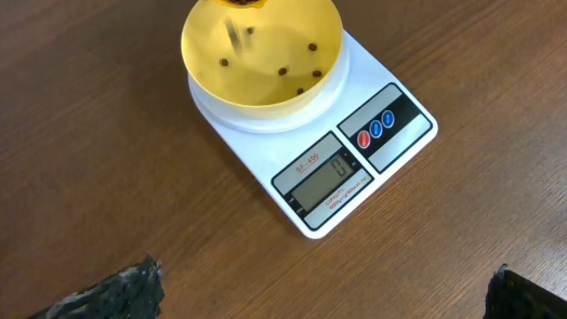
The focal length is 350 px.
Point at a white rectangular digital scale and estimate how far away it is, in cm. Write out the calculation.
Pixel: (320, 164)
Opposite edges: (246, 166), (372, 56)
Size in pixels = √((372 - 246)² + (166 - 56)²) = 167 px
True size ≈ 15.1 cm
Depth = focal length × true size / size in pixels = 350 × 15.1 / 167 = 31.6 cm
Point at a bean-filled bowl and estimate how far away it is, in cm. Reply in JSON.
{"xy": [260, 52], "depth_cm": 30.4}
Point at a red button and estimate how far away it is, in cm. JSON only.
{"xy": [364, 135], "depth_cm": 30.3}
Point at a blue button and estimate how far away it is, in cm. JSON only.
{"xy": [387, 116], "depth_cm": 30.9}
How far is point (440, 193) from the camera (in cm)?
30.8
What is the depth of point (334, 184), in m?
0.291
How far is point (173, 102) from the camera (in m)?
0.336
